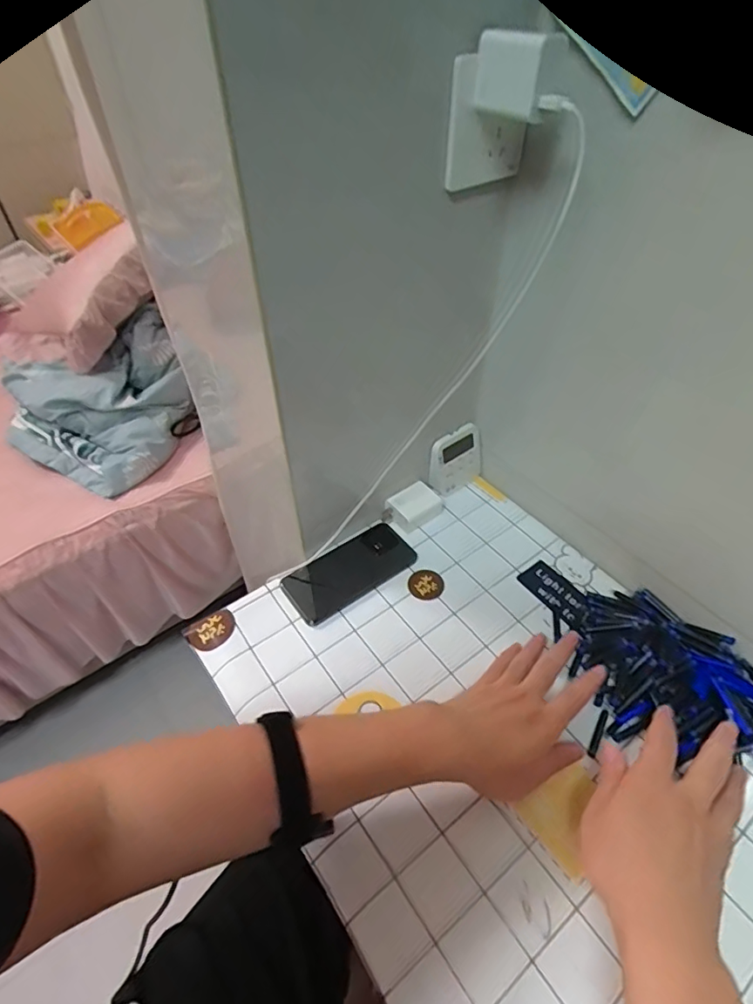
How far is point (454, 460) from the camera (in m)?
0.656
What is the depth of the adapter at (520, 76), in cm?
36.3
